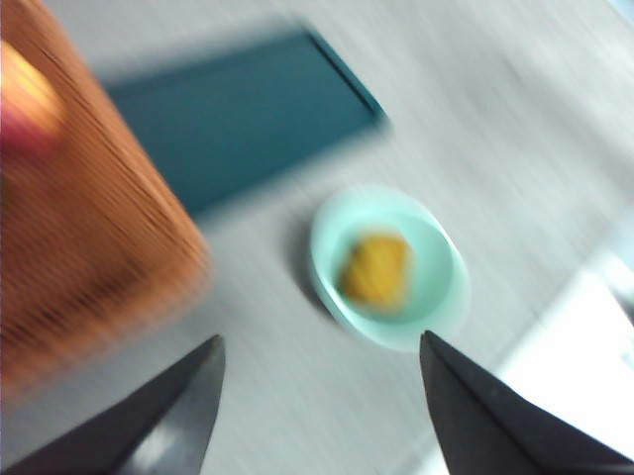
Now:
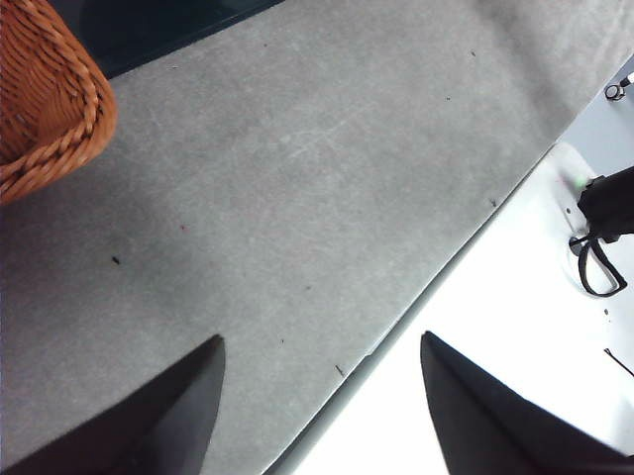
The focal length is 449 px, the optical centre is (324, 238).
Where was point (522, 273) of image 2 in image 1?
[570, 387]
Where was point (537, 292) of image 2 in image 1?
[587, 407]
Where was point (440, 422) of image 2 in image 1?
on the gripper
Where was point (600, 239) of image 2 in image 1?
out of view
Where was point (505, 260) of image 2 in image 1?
[551, 374]
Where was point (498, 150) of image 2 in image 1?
[538, 264]
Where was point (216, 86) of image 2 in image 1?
[278, 219]
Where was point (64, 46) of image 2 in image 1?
[166, 206]
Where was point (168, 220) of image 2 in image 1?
[234, 336]
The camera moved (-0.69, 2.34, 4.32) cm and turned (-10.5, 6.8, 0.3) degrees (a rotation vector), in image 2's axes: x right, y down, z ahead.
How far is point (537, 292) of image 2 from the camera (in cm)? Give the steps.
Match in image 1: (587, 407)
Lens distortion: small
Corrected for the turn = (587, 407) rotated by (10.5, -6.8, -0.3) degrees = (510, 310)
Disparity in x = 510 - 537 = -27 px
Pixels from centre = 510 - 324 = 186 px
Depth = (focal length * move right - pixels from centre * move ahead) / disparity = (449 * (-0.69) - 186 * 4.32) / (-27) = (-309.81 - 803.52) / (-27) = -1113.33 / (-27) = 41.2 cm
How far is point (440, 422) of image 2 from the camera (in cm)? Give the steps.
Match in image 1: it moves with the camera, so can't triangulate
Depth ~ 10.6 cm
